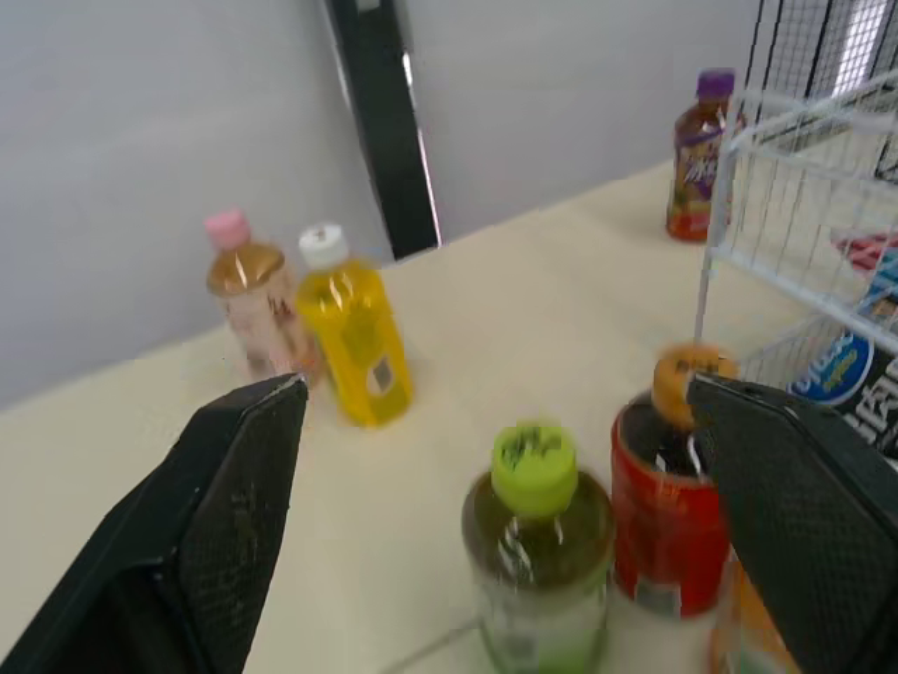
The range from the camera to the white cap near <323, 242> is 14.0 inches.
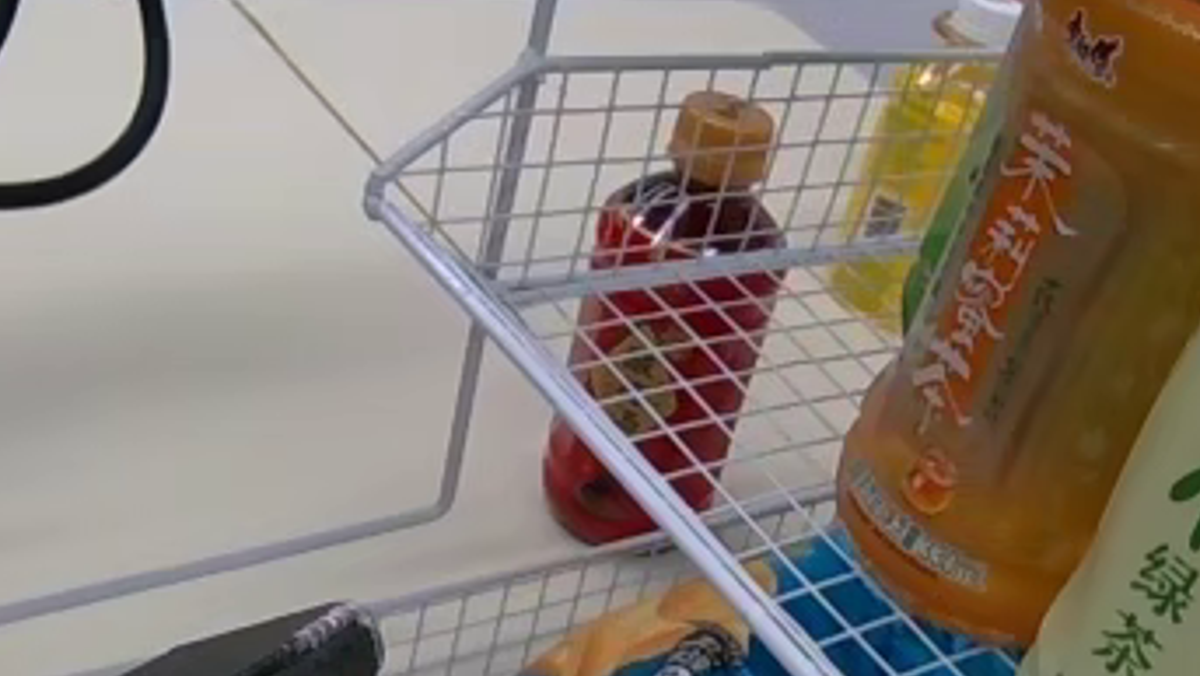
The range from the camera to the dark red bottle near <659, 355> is 15.6 inches.
